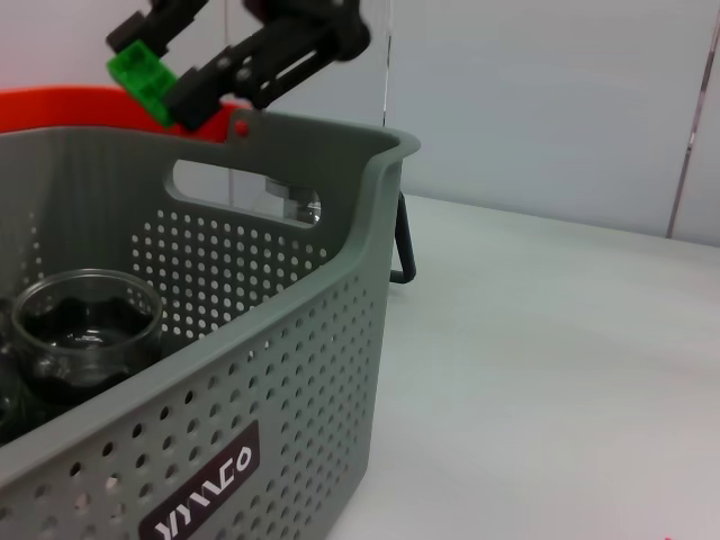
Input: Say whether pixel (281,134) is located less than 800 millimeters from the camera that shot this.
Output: Yes.
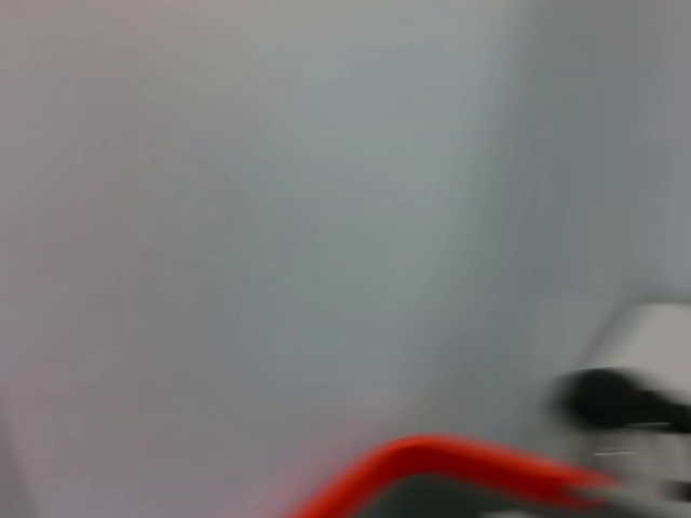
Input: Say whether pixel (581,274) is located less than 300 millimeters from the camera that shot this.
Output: No.
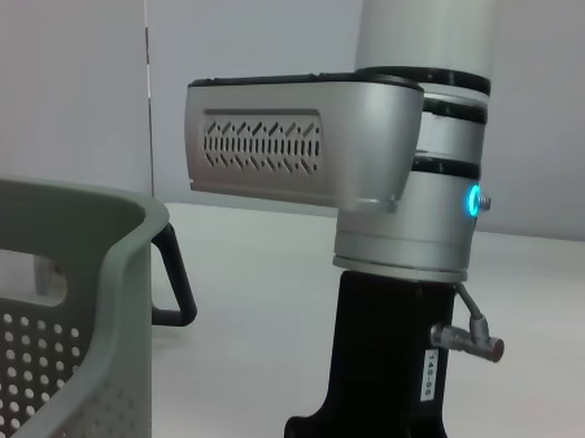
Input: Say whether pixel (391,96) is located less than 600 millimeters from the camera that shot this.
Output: Yes.
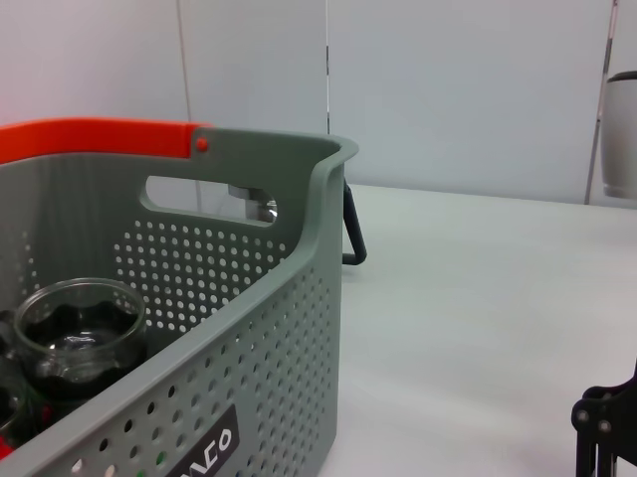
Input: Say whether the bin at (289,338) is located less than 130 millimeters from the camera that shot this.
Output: No.
